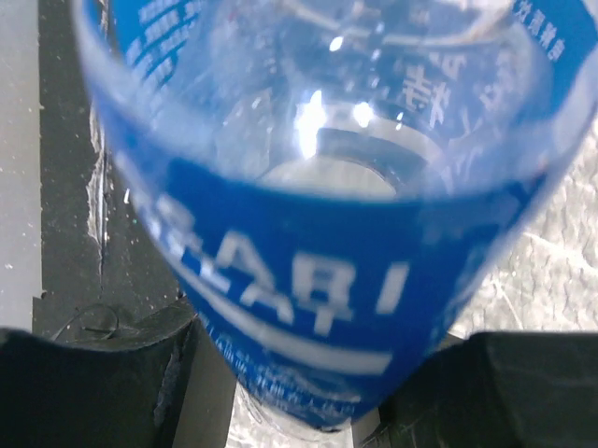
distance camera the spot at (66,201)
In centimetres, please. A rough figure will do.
27 cm

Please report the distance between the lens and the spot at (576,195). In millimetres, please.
217 mm

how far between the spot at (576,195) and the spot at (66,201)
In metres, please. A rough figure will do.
0.34 m

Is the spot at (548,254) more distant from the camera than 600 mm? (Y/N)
N

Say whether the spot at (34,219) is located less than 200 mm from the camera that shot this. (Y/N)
N

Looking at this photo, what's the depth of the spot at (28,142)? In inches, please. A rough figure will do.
11 in

